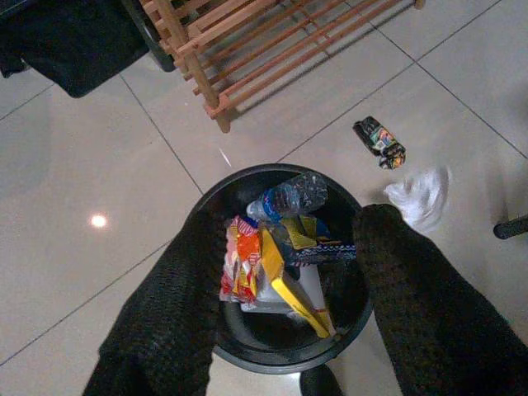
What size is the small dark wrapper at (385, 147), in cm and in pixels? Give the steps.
Physical size: about 12.1 cm
Edges: (365, 119), (399, 166)
Apparent size = sqrt((399 - 365)^2 + (166 - 119)^2) = 58 px
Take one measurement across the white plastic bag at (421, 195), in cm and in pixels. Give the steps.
Physical size: about 10.4 cm
Edges: (414, 175), (433, 225)
Apparent size = sqrt((433 - 414)^2 + (225 - 175)^2) = 53 px
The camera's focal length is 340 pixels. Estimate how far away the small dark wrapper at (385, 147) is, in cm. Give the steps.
Depth = focal length * physical size / apparent size = 340 * 12.1 / 58 = 70.9 cm
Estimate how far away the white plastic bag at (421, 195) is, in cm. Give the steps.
Depth = focal length * physical size / apparent size = 340 * 10.4 / 53 = 66.7 cm
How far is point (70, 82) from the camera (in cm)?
80.6
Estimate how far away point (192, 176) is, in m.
0.737
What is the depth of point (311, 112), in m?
0.737
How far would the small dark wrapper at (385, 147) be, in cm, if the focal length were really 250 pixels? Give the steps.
Depth = focal length * physical size / apparent size = 250 * 12.1 / 58 = 52.2 cm
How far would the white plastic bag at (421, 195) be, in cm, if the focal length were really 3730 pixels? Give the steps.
Depth = focal length * physical size / apparent size = 3730 * 10.4 / 53 = 731.9 cm
